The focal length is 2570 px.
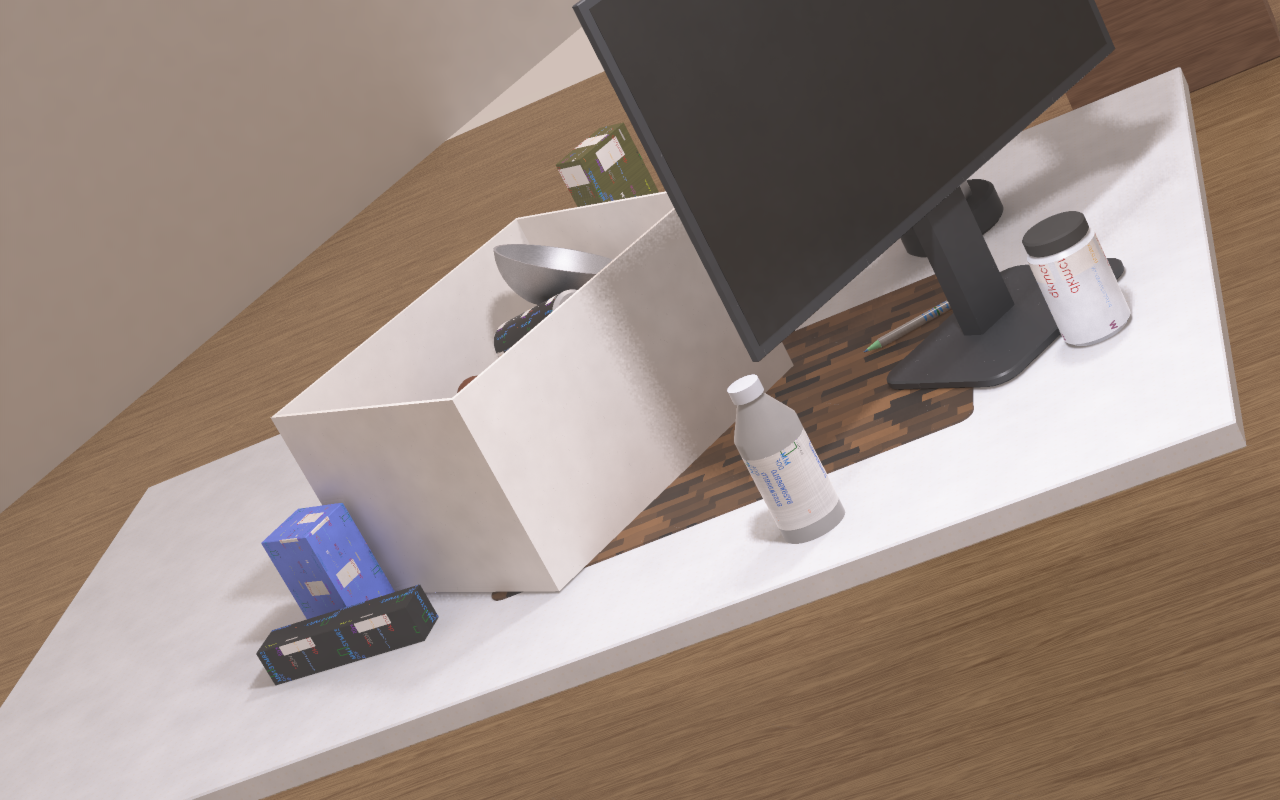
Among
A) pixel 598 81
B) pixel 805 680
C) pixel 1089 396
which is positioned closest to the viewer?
pixel 1089 396

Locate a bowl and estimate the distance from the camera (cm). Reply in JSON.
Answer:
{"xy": [537, 274], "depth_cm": 262.6}

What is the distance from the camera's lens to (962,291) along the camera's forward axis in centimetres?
249.1

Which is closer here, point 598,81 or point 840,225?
point 840,225

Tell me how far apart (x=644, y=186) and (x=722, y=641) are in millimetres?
939

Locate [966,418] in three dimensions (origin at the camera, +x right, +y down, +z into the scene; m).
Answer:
(0.303, 0.017, 2.383)

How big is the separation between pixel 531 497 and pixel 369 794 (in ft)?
5.080

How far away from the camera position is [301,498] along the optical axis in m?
3.073

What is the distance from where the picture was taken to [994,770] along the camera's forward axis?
3.127 m

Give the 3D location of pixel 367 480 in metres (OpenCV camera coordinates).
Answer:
(-0.272, 0.080, 2.567)

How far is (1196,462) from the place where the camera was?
2152mm

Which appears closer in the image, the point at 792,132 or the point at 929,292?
the point at 792,132

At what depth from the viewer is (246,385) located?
6.181m

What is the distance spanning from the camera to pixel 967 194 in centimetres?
279.9

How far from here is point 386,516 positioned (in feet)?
8.477

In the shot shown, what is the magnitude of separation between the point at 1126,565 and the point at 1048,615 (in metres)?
0.127

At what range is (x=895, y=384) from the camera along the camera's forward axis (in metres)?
2.506

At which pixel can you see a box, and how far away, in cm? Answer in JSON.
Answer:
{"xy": [348, 635], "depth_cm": 253.9}

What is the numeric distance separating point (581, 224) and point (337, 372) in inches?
12.49
